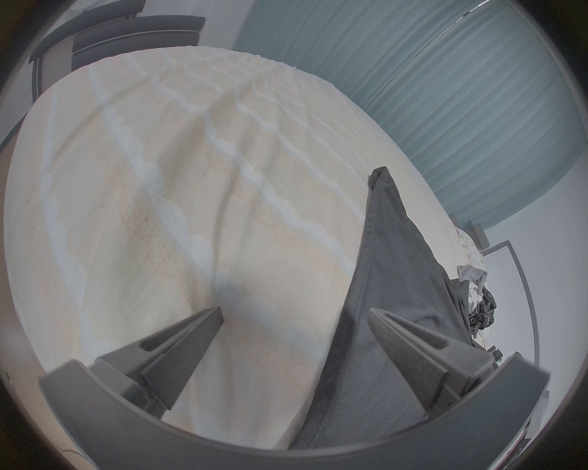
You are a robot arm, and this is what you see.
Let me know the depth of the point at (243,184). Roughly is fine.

The camera is 118 millimeters from the point at (243,184).

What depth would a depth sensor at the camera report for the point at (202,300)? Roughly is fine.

The point at (202,300) sits about 74 millimeters away.

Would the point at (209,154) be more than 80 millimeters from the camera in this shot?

Yes.

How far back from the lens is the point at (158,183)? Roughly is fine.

Around 81 millimeters.

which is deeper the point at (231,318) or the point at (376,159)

It's the point at (376,159).

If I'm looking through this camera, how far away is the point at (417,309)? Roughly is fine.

Its depth is about 158 millimeters.

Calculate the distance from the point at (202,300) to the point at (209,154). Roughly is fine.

111 millimeters or so.

